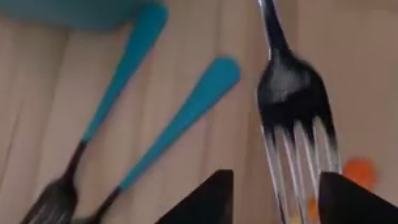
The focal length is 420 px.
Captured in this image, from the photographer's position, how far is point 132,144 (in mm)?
246

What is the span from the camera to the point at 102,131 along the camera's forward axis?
0.822 feet

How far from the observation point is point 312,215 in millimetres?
220

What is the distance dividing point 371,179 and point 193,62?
12.2cm

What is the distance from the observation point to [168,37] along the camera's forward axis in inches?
10.34

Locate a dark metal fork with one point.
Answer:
[285,104]

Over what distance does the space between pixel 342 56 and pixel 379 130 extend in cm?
4.9

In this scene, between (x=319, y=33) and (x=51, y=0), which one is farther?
(x=319, y=33)

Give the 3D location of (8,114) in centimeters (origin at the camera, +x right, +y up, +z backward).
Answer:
(-11.1, -0.1, -26.2)

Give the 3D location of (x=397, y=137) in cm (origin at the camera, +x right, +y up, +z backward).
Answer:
(11.1, -1.4, -22.5)

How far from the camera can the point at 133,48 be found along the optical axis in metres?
0.262

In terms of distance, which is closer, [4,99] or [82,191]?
[82,191]

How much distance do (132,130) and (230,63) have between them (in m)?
0.069

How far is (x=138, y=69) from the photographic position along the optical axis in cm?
25.9

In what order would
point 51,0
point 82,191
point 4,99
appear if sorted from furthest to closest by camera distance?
point 4,99 → point 82,191 → point 51,0

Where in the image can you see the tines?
[297, 176]

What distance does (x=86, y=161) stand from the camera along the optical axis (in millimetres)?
247

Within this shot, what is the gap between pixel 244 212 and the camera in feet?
0.741

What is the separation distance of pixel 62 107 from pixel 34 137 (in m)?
0.023
